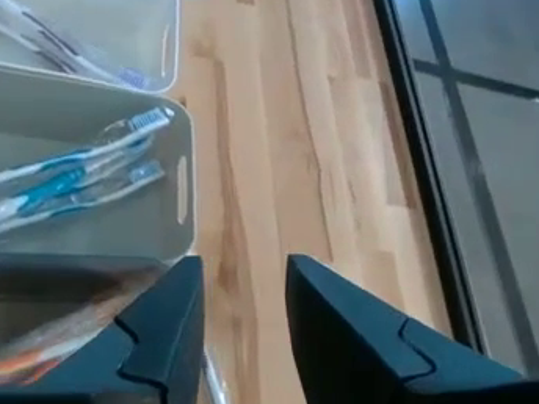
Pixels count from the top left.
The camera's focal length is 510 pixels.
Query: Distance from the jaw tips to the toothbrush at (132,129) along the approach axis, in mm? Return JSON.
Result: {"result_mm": 292}
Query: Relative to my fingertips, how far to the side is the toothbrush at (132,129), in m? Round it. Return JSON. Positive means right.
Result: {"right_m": -0.07}
